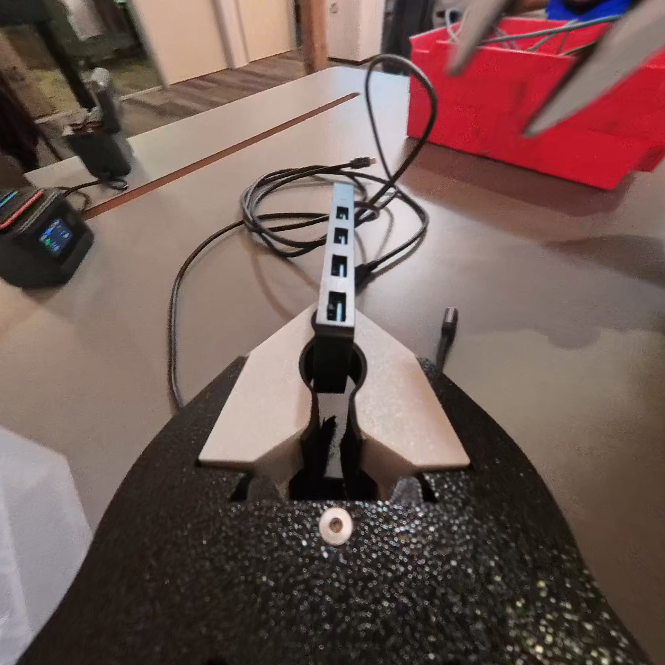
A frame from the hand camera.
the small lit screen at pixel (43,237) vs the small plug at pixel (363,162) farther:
The small plug
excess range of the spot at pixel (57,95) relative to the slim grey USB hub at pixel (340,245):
271 centimeters
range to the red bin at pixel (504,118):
32 centimeters
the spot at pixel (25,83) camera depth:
243 centimeters
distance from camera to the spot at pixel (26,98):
246 centimeters
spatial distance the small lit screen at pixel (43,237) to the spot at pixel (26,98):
389 centimeters
